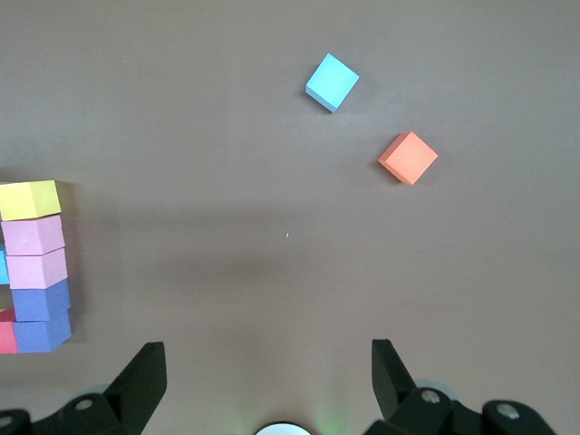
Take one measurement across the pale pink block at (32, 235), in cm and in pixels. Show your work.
Actual span ≈ 6.1 cm
Edges: (31, 220), (35, 255)
Apparent span = √((35 − 31)² + (255 − 220)²) = 35 px
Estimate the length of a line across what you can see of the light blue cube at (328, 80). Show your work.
Actual span ≈ 6.0 cm
Edges: (315, 71), (346, 94)
Apparent span = √((346 − 315)² + (94 − 71)²) = 39 px
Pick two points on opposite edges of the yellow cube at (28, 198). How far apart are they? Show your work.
Actual span ≈ 5.9 cm
Edges: (27, 182), (31, 217)
Apparent span = √((31 − 27)² + (217 − 182)²) = 35 px
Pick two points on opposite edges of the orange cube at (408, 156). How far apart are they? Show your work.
Actual span ≈ 6.8 cm
Edges: (393, 174), (422, 141)
Apparent span = √((422 − 393)² + (174 − 141)²) = 44 px
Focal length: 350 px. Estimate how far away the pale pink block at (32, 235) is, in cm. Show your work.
Distance from the camera = focal length × actual span ÷ apparent span = 350 × 6.1 ÷ 35 = 61.0 cm
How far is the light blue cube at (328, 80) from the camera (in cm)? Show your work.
Distance from the camera = focal length × actual span ÷ apparent span = 350 × 6.0 ÷ 39 = 53.8 cm
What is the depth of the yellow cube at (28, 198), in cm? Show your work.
Distance from the camera = focal length × actual span ÷ apparent span = 350 × 5.9 ÷ 35 = 59.0 cm
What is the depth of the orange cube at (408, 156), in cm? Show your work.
Distance from the camera = focal length × actual span ÷ apparent span = 350 × 6.8 ÷ 44 = 54.1 cm
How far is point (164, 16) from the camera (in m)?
0.582
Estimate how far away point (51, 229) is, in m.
0.622
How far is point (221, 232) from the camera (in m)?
0.645
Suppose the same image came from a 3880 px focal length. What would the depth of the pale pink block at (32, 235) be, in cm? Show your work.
Distance from the camera = focal length × actual span ÷ apparent span = 3880 × 6.1 ÷ 35 = 676.2 cm
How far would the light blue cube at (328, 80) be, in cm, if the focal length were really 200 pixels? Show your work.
Distance from the camera = focal length × actual span ÷ apparent span = 200 × 6.0 ÷ 39 = 30.8 cm
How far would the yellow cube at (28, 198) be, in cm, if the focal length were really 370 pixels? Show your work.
Distance from the camera = focal length × actual span ÷ apparent span = 370 × 5.9 ÷ 35 = 62.4 cm
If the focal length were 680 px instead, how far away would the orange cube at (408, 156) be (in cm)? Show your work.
Distance from the camera = focal length × actual span ÷ apparent span = 680 × 6.8 ÷ 44 = 105.1 cm
